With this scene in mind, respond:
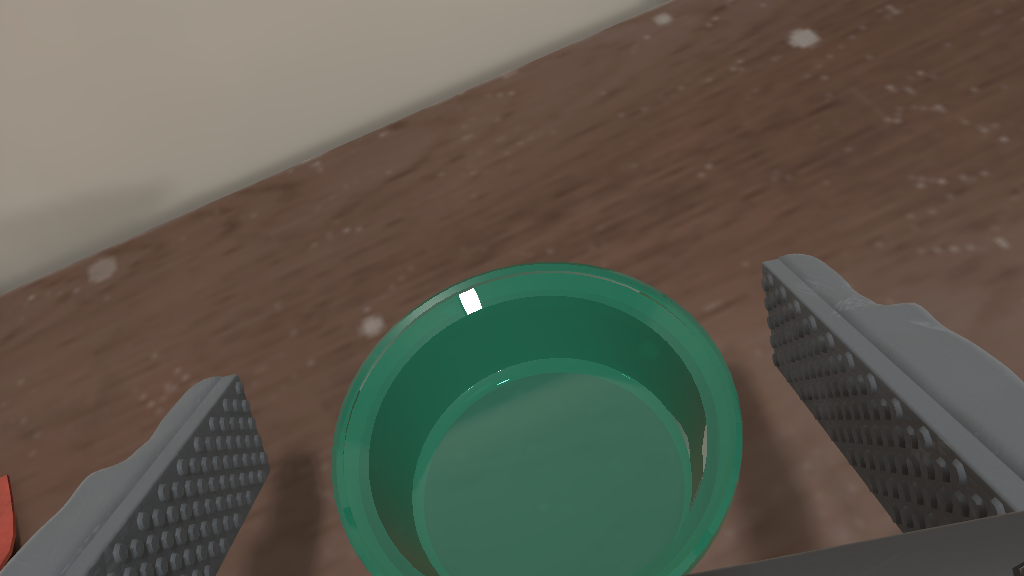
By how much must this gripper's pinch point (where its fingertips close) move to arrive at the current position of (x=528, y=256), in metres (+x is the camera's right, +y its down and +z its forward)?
(0.007, -0.028, 0.104)

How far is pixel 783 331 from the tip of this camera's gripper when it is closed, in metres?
0.057

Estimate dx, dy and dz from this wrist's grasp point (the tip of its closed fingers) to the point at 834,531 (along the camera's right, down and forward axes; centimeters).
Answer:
(8.2, 4.4, 3.4)

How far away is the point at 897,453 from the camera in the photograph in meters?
0.120

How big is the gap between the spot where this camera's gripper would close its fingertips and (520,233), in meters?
0.117

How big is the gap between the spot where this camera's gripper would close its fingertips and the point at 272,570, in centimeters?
10.4

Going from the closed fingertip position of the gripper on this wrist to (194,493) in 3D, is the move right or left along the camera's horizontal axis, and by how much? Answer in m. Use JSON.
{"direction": "left", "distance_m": 0.054}

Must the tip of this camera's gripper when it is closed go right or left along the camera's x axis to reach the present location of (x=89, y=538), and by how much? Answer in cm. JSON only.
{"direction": "left", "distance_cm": 6.0}

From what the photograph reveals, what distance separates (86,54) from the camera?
0.293m

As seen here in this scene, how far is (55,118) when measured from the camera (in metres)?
0.304

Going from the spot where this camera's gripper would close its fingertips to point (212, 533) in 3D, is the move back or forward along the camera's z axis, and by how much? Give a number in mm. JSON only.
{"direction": "back", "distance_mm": 27}

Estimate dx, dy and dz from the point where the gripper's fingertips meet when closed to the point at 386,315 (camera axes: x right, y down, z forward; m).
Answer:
(-0.040, -0.008, 0.101)

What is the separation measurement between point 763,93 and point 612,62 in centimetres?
6.0

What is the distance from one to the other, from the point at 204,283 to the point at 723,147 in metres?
0.188

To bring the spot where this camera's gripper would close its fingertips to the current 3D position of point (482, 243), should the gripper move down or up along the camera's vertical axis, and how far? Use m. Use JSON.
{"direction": "up", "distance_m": 0.032}

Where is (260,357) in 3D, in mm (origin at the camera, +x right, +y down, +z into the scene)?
(-82, 23, 285)

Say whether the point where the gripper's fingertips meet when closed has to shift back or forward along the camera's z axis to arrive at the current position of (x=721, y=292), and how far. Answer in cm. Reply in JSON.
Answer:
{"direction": "forward", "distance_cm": 8.2}

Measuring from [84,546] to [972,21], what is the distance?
32.7 cm

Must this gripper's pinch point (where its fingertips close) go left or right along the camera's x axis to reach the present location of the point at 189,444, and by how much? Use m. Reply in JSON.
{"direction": "left", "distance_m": 0.057}

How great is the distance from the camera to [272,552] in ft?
0.797
